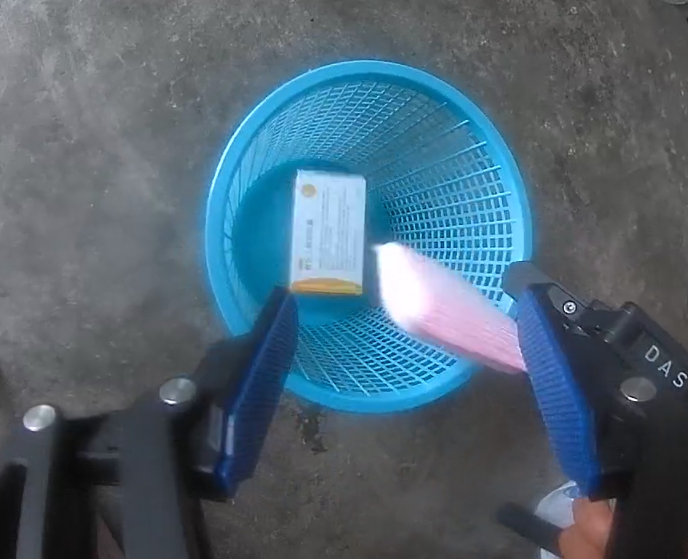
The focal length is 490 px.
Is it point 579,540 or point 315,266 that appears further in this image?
point 315,266

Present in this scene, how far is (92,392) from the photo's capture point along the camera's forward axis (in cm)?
47.1

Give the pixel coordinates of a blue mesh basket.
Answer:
(446,146)

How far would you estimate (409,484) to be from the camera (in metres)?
0.606

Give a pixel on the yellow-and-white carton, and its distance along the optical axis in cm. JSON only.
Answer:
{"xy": [331, 232], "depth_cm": 48.7}

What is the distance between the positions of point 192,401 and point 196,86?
478mm

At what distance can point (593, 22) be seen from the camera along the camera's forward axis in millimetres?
694

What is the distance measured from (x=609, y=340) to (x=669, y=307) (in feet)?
2.612

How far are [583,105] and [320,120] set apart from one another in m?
0.509

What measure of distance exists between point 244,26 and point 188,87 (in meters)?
0.098

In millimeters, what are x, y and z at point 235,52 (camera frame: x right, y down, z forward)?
(-128, -246, 500)

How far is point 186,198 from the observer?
1.627ft

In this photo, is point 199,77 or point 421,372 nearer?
point 421,372

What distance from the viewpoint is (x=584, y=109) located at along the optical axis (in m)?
0.685

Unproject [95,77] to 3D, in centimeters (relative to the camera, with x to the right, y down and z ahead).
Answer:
(-27.5, -19.9, 45.0)

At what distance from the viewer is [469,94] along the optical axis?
608 mm

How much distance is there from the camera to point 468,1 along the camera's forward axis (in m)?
0.601

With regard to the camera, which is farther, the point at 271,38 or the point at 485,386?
the point at 485,386

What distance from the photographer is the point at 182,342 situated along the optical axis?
50.3cm
